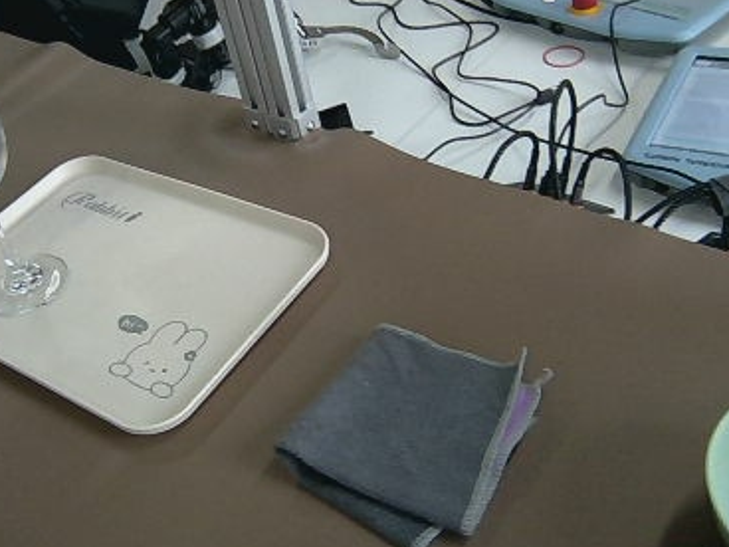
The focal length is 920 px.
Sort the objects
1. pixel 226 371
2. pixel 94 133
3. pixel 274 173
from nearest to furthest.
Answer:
pixel 226 371
pixel 274 173
pixel 94 133

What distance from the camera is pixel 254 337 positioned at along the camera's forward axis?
63.6 cm

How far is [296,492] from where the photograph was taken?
0.549 metres

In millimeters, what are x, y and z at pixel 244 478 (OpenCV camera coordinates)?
(-74, 127, 561)

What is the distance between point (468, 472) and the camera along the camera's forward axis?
0.533 meters

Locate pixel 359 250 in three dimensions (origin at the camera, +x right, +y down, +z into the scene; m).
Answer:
(-0.004, -0.017, 0.699)

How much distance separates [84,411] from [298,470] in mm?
171

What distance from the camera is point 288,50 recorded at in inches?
29.82

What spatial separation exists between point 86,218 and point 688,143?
54.1cm

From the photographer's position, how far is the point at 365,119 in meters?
1.015

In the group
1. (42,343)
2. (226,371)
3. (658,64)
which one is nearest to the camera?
(226,371)

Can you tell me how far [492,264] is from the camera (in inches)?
26.27

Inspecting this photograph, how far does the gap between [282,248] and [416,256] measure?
10.6 centimetres

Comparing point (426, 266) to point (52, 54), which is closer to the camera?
point (426, 266)

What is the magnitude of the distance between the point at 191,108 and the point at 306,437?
1.461 ft

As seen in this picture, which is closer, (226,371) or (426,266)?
(226,371)

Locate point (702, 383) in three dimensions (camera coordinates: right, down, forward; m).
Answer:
(0.202, 0.066, 0.567)

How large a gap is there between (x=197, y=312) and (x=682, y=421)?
0.337 m

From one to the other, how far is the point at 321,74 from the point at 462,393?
622mm

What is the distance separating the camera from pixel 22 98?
961 mm

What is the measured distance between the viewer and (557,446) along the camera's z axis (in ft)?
1.800

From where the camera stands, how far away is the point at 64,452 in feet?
1.957

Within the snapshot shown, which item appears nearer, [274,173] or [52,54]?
[274,173]
